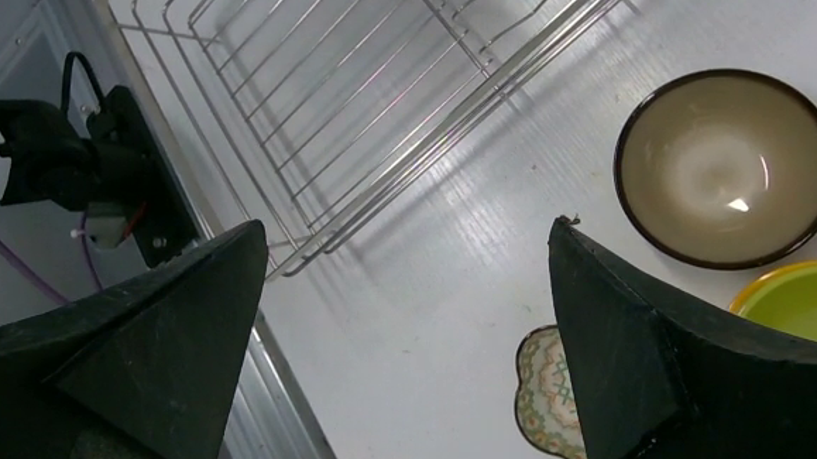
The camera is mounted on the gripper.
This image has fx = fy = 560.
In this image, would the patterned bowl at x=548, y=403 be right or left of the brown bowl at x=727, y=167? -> left
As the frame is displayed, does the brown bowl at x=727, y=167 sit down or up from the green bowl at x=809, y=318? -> up
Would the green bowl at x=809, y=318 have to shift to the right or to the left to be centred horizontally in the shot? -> left
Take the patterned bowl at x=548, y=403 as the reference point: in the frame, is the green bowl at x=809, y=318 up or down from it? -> up
